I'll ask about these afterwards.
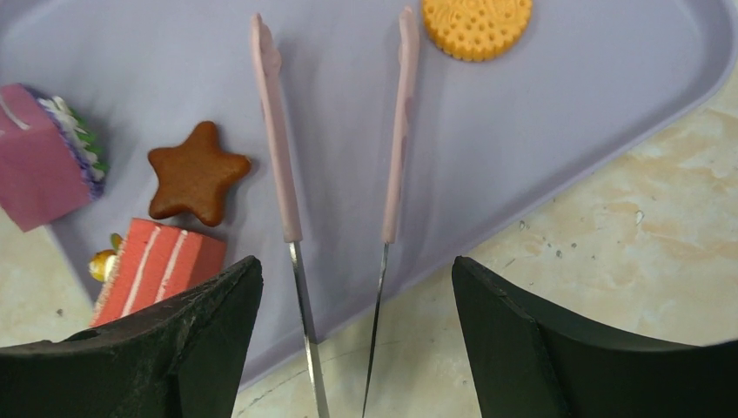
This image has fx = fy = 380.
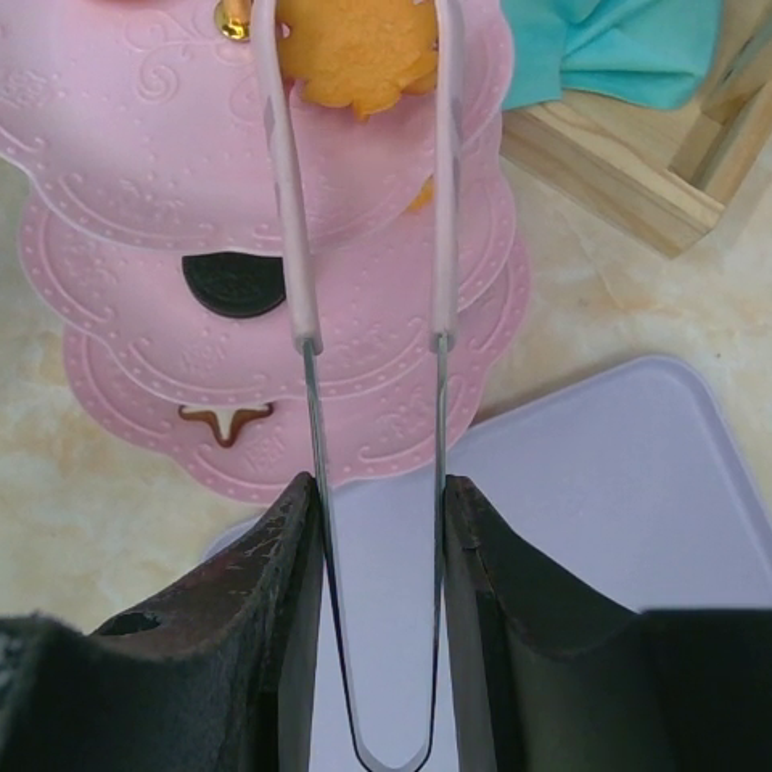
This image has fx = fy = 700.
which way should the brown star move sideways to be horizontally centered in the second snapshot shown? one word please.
Right.
